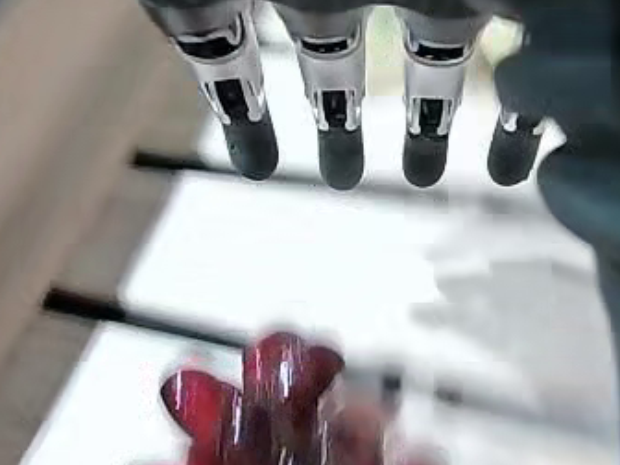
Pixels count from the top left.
Camera-wise, the spot at pixel (615, 312) or the spot at pixel (61, 316), which is closer? Use a full sentence. Answer: Between the spot at pixel (615, 312) and the spot at pixel (61, 316), the one closer to the camera is the spot at pixel (615, 312).
Could you estimate how far the spot at pixel (467, 15) is from the camera? No need to be exact. Use a full sentence. Answer: The camera is separated from the spot at pixel (467, 15) by 4 inches.
How far from the spot at pixel (61, 316) is the spot at pixel (71, 137)? No need to be exact. Use a full sentence. Answer: The distance from the spot at pixel (71, 137) to the spot at pixel (61, 316) is 3 inches.
Which one is closer up, the spot at pixel (526, 82) or the spot at pixel (95, 325)? Use a full sentence. Answer: When the spot at pixel (526, 82) and the spot at pixel (95, 325) are compared by distance to the camera, the closer is the spot at pixel (526, 82).
How far away does the spot at pixel (35, 421) sit from the point where this was shot? No need to be exact. Use a full sentence. Answer: The z-distance from the camera to the spot at pixel (35, 421) is 9 inches.
In this photo, does the spot at pixel (71, 137) lie less than 4 inches from the point the shot was taken from? Answer: No.
